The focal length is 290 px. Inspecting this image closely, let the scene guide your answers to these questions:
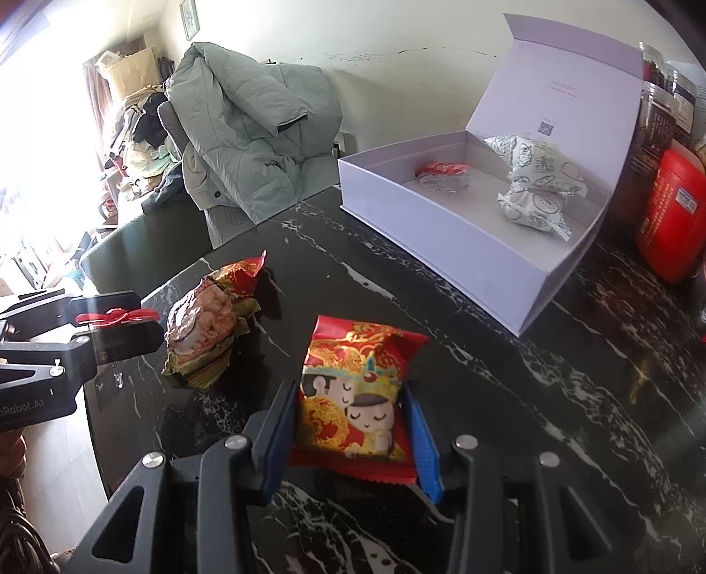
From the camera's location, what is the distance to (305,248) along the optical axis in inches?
10.64

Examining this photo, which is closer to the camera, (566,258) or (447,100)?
(566,258)

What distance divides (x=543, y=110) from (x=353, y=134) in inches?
26.56

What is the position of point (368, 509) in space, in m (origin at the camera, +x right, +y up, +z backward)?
(0.009, -0.113, -0.115)

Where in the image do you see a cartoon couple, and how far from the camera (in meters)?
(353, 396), 0.103 meters

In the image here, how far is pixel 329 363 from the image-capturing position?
4.41 inches

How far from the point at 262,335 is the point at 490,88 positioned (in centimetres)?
45.1

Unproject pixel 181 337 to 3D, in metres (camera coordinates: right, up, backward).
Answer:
(-0.098, -0.027, -0.142)

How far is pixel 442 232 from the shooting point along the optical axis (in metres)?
0.20

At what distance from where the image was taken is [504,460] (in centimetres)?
6.8

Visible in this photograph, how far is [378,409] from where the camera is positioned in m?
0.10

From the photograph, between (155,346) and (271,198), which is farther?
(271,198)

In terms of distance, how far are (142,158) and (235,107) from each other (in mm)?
1422

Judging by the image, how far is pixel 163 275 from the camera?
0.87 m

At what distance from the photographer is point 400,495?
0.12 meters

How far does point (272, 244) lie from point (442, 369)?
0.20 metres

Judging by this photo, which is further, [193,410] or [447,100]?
[447,100]

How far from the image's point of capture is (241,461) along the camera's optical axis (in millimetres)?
67
